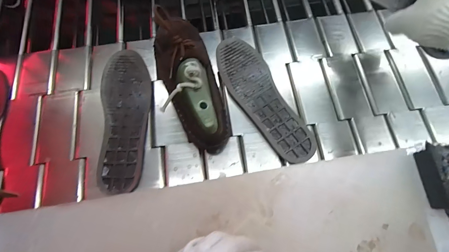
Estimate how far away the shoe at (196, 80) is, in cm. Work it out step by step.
Edge pixels: (161, 6), (206, 150)
True size across the line of sight ≈ 24.0 cm
Apparent size = √((206 − 161)² + (150 − 6)²) = 151 px
Focal length ≈ 250 px
Distance = focal length × true size / apparent size = 250 × 24.0 / 151 = 39.7 cm
